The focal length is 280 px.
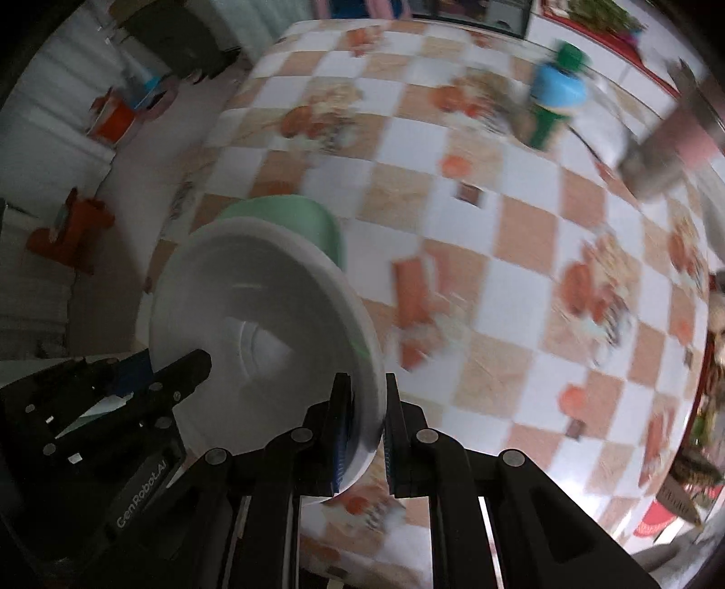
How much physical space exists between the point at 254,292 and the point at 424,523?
0.25 m

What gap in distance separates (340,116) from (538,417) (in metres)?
0.36

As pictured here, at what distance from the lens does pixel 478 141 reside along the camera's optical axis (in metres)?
0.23

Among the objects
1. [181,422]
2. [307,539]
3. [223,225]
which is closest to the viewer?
[223,225]

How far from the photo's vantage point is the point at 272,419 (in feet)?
0.46

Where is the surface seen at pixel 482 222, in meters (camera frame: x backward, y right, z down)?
(-0.219, 0.101, -0.075)

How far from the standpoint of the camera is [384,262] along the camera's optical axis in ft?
0.76

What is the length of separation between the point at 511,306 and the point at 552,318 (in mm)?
42

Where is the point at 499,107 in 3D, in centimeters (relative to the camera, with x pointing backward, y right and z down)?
(-22.4, 14.9, -22.4)

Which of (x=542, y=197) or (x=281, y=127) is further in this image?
(x=281, y=127)

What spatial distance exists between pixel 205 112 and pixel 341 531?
1.66 metres

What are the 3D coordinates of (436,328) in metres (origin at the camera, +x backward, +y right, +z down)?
(-0.219, 0.057, 0.015)

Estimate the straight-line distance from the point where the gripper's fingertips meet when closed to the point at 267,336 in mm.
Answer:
58

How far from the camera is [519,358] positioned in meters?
0.20

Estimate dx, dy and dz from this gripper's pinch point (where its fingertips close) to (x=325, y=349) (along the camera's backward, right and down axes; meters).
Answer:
(-0.002, -0.020, -0.017)

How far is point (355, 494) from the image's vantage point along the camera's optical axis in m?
0.22

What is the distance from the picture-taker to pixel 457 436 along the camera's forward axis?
0.21 meters

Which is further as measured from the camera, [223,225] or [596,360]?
[596,360]

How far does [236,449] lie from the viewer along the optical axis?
132 mm

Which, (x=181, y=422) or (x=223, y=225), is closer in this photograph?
(x=223, y=225)

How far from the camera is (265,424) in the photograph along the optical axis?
5.52 inches

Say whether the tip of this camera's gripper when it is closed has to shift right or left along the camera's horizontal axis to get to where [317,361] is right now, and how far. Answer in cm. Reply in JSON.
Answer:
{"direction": "left", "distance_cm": 2.5}

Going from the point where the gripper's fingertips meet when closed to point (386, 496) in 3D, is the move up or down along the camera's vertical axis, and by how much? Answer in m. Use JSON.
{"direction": "down", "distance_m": 0.133}

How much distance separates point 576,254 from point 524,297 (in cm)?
7.5

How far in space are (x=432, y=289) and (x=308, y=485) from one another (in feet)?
0.61

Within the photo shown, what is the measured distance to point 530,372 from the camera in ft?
0.67

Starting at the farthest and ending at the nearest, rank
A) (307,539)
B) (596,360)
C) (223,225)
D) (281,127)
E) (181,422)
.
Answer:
(281,127)
(307,539)
(596,360)
(181,422)
(223,225)
